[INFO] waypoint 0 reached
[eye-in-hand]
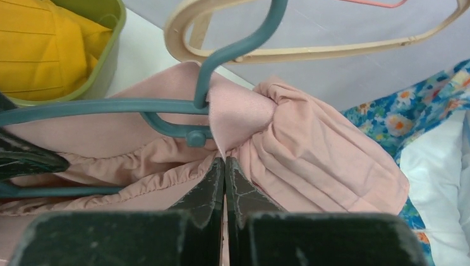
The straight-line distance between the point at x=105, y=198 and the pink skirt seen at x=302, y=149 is 14.6 cm.
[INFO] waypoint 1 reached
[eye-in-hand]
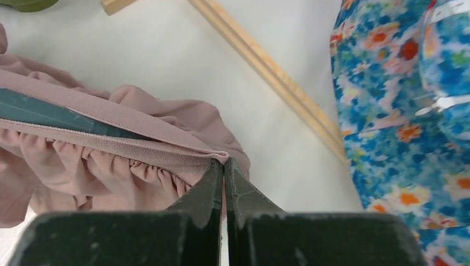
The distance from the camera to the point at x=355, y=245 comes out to 3.2 cm.
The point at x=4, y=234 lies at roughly 34.1 cm from the camera.
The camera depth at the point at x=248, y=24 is 50.0 cm.
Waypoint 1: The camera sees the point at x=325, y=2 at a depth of 55.3 cm.
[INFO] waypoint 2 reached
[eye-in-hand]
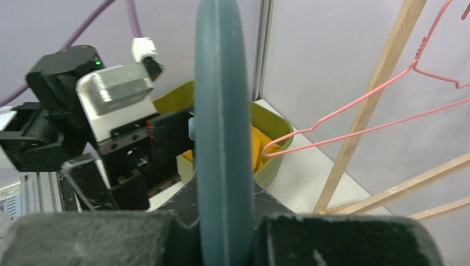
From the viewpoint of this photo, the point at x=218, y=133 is 5.3 cm away.
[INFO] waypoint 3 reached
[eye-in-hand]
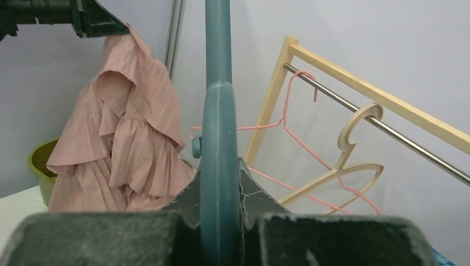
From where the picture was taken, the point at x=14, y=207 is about 71.3 cm away.
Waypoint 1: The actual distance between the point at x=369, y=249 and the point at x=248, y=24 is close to 51.3 cm.
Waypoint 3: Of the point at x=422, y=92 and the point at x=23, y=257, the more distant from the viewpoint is the point at x=422, y=92.
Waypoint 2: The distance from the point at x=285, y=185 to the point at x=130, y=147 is 59.5 cm.
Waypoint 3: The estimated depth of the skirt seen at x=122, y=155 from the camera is 55.3 cm.
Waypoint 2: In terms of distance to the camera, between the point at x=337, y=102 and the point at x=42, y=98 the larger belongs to the point at x=337, y=102.
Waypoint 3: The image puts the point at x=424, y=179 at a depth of 55.6 cm.
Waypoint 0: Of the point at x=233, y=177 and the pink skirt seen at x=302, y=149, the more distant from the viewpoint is the pink skirt seen at x=302, y=149.
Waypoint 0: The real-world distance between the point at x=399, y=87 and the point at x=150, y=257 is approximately 66.4 cm.
